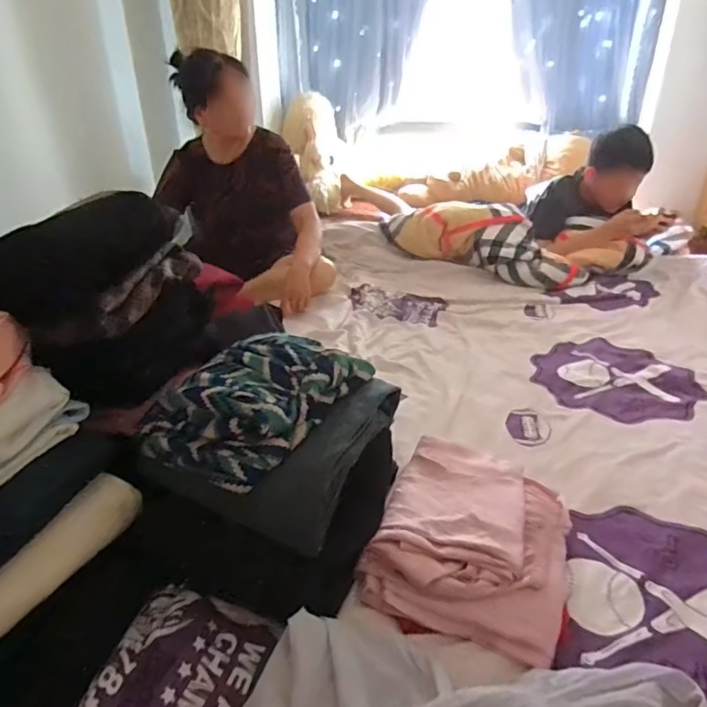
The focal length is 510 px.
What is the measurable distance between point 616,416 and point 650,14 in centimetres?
190.3

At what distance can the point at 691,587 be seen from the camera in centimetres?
63.3

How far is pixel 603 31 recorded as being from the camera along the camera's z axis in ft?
7.209

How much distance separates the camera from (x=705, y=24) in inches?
66.43

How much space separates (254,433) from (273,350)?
157 millimetres

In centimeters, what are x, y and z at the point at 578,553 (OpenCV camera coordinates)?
(29.9, 26.5, 67.8)

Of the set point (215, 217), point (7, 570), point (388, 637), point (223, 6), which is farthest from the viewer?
point (223, 6)

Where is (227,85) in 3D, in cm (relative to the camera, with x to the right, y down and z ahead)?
(-34.3, -72.9, 138.9)

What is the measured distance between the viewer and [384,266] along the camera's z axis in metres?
1.671

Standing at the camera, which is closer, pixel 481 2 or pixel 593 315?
pixel 593 315

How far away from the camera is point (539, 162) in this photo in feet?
7.379

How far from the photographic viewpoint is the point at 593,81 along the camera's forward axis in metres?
2.304

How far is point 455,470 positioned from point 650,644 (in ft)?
0.959

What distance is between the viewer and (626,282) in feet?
4.852

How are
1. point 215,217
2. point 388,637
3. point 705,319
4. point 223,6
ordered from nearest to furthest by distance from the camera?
point 388,637, point 705,319, point 215,217, point 223,6

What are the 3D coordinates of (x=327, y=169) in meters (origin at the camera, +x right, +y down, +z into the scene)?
(-0.124, -0.872, 2.425)

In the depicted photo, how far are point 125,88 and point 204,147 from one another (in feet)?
3.461

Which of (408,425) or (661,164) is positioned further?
(661,164)

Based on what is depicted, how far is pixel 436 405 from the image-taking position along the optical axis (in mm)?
993

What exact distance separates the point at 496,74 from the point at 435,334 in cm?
179.8

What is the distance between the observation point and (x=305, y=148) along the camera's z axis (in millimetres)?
2312

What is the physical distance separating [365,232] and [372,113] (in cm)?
119.3
